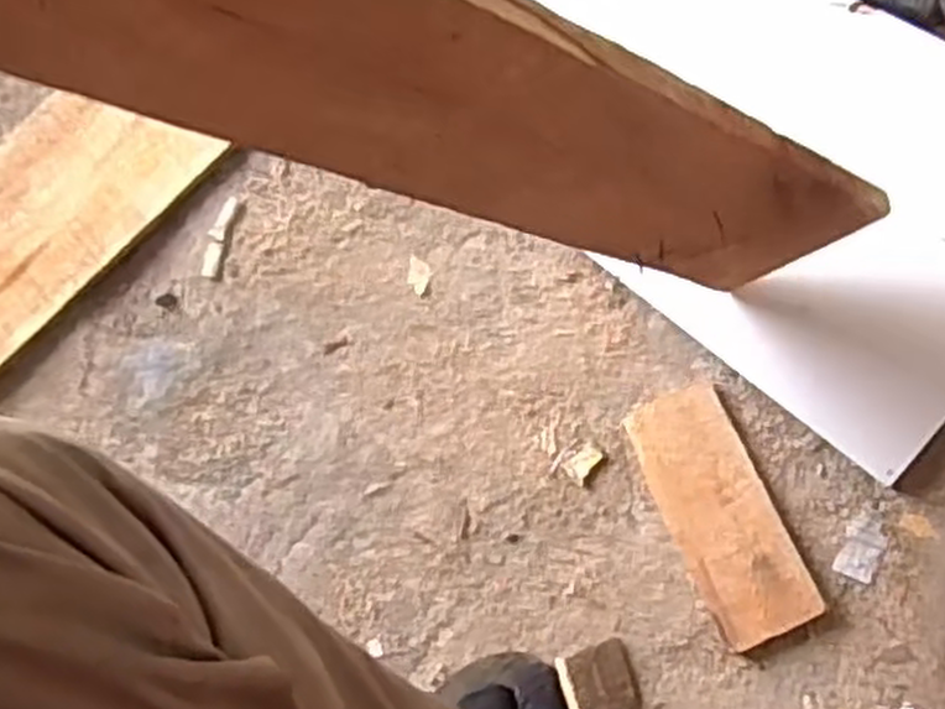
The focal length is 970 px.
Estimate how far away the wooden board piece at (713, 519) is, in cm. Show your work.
Edges: (659, 396), (782, 639)
Real size ≈ 18.0 cm
Size in the image = √((782 - 659)² + (639 - 396)²) = 272 px
Distance from the camera = focal length · real size / size in the image = 970 · 18.0 / 272 = 64.2 cm
